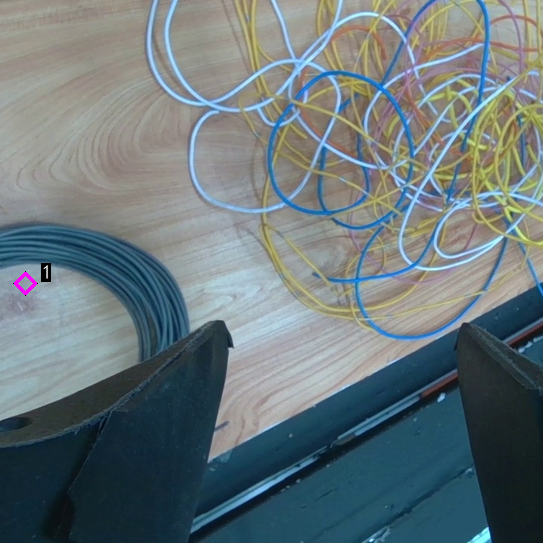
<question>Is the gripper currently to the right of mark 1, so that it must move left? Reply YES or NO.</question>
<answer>YES.</answer>
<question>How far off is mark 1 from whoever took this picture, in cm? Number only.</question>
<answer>22.1</answer>
